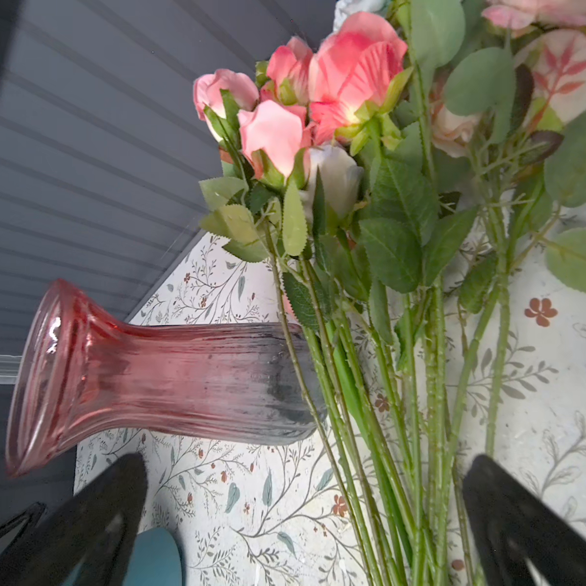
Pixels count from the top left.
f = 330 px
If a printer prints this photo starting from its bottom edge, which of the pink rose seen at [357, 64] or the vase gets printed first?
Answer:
the vase
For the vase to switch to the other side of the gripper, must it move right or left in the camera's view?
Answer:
right
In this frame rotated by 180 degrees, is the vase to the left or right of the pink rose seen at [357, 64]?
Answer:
right
